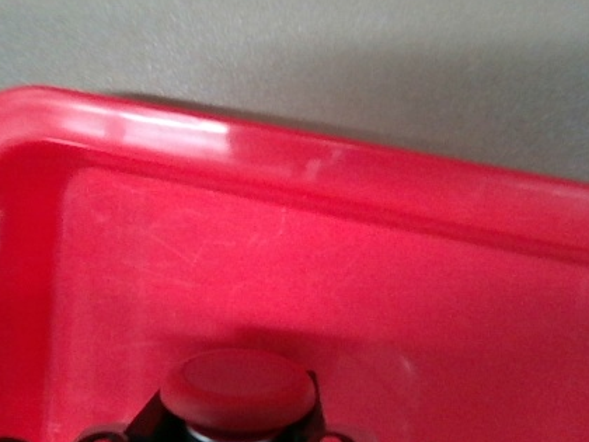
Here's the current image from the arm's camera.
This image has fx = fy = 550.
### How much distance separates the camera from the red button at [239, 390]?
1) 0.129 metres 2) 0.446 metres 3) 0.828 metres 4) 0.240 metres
1)

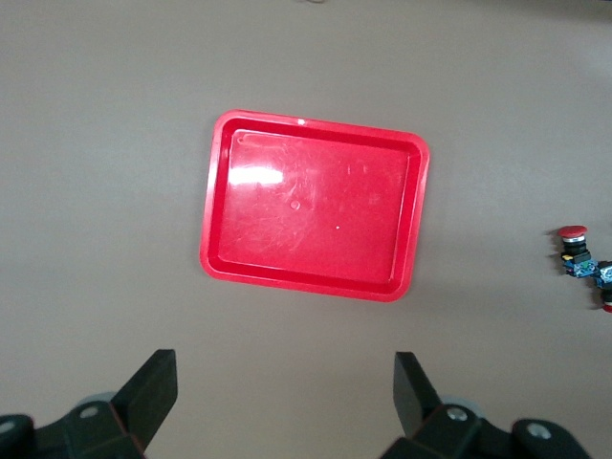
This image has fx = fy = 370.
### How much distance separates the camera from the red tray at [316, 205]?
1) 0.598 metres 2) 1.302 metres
1)

